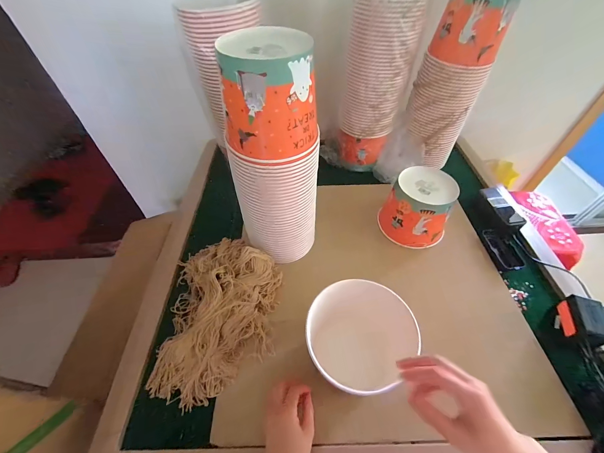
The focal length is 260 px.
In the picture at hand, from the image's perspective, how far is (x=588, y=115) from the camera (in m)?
1.041

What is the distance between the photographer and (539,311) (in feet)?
1.738

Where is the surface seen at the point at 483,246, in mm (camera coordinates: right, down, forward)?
(436, 49, 634)

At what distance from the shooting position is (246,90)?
33.5 centimetres

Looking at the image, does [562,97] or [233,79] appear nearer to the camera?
[233,79]

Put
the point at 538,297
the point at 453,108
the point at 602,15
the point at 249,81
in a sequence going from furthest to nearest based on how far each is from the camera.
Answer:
the point at 602,15, the point at 453,108, the point at 538,297, the point at 249,81

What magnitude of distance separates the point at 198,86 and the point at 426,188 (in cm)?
56.6

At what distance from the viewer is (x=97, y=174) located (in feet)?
3.600

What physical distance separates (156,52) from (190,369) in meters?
1.196

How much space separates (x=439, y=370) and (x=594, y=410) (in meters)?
0.354

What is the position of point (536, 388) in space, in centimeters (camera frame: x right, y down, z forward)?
(40.8, 28.3, 46.0)

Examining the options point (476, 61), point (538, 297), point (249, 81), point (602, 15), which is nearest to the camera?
point (249, 81)

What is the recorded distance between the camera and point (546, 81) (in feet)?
3.604

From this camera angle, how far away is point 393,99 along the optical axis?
67.4cm

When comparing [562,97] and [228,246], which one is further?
[562,97]

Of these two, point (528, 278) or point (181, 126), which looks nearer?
point (528, 278)

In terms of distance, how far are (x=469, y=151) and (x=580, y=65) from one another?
636 mm

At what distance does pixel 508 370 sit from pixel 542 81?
1249mm

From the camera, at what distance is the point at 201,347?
0.467 m

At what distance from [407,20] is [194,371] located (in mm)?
790

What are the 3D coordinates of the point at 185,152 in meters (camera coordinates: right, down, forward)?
(-0.557, -0.355, 1.266)

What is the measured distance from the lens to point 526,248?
625mm

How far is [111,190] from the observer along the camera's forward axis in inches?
45.43
